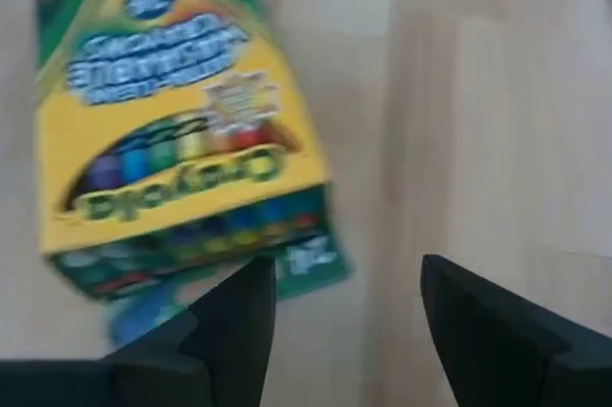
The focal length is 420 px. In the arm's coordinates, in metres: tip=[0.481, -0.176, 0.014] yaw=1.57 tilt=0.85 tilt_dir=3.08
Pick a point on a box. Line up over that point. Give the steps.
Box: pixel (183, 172)
Where the gripper would land: (345, 288)
Gap right in the image: about -0.044 m
Gap up in the image: about 0.022 m
Image right, in the arm's axes = (cos(yaw), sin(yaw)) = (cos(1.57), sin(1.57)) = (0.001, 1.000)
Image up, in the arm's axes = (-sin(yaw), cos(yaw)) = (-1.000, 0.001)
Move = gap right * image right + gap up * image up = -0.044 * (0.001, 1.000) + 0.022 * (-1.000, 0.001) = (-0.022, -0.044) m
Target = tip + move = (0.481, -0.176) + (-0.022, -0.044) = (0.459, -0.220) m
Distance to move = sqrt((-0.022)^2 + (-0.044)^2) = 0.049 m
Lined up before the move (within 0.02 m)? 0.049 >= 0.02, so no
